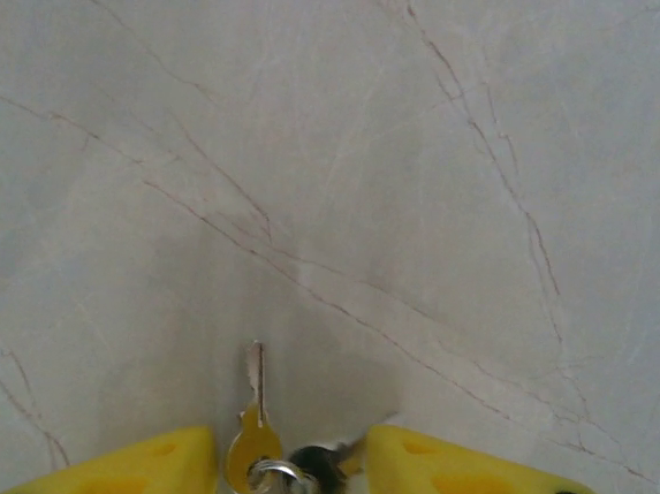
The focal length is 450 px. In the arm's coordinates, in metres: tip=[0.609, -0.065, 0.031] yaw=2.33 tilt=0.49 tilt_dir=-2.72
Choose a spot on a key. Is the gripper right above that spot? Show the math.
Key: pixel (257, 443)
Going straight down, the gripper lands at: (288, 448)
Offset right in the picture ≈ -0.007 m
Offset up in the picture ≈ 0.001 m
Picture right, in the arm's axes = (cos(yaw), sin(yaw)) = (cos(2.33), sin(2.33)) = (-0.688, 0.725)
Picture up, in the arm's axes = (-sin(yaw), cos(yaw)) = (-0.725, -0.688)
Move = offset right × picture right + offset up × picture up = -0.007 × (-0.688, 0.725) + 0.001 × (-0.725, -0.688) = (0.004, -0.006) m
New position = tip + move = (0.609, -0.065) + (0.004, -0.006) = (0.613, -0.071) m
Length of the move = √(0.004² + (-0.006)²) = 0.007 m
Lined up (within 0.02 m)? 0.007 < 0.02, so yes
